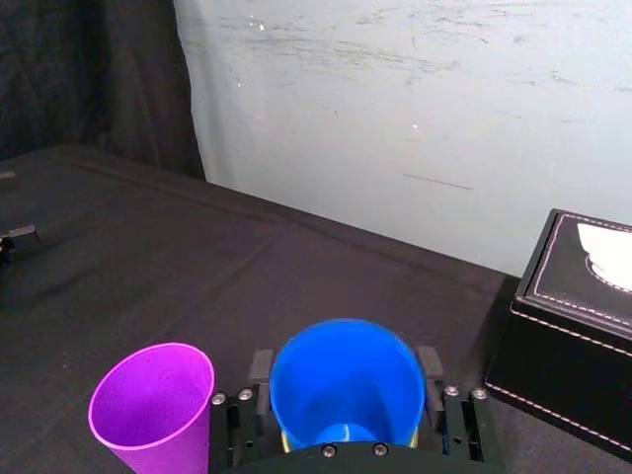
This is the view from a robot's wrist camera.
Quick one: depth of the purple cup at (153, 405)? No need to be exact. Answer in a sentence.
In camera coordinates, the purple cup at (153, 405) has a depth of 24 cm.
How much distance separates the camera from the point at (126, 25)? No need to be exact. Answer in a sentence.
Relative to the camera, the point at (126, 25) sits at a depth of 73 cm.
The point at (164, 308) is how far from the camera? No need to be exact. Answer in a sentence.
The point at (164, 308) sits 37 cm from the camera.
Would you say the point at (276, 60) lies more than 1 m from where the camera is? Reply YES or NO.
NO
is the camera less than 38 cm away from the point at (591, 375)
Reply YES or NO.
YES
